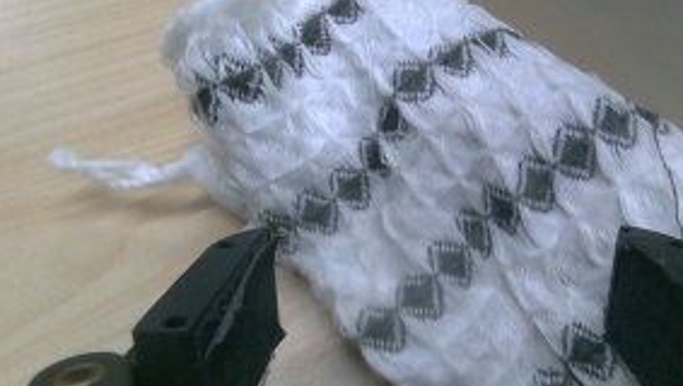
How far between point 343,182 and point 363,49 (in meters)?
0.030

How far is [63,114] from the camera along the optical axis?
7.05 inches

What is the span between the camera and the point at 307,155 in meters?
0.111

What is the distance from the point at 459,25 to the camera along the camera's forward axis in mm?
118

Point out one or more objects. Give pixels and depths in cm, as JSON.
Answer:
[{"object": "cloth", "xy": [459, 182], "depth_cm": 10.1}]

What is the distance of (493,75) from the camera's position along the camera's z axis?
105 mm

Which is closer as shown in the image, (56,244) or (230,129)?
(230,129)

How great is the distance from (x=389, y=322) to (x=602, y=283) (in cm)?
3.9

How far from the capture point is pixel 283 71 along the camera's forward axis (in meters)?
0.119

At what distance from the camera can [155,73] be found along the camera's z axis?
0.188m

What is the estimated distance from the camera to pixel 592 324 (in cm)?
8.8

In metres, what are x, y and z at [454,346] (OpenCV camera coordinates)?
(0.021, 0.028, 0.092)

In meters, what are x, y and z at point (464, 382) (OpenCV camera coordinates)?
(0.022, 0.034, 0.090)

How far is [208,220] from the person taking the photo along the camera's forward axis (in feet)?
0.499

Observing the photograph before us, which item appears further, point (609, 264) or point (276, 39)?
point (276, 39)

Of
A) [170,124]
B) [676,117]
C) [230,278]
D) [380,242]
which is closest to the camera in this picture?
[230,278]

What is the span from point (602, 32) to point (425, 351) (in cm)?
11.2

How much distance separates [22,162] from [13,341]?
59mm
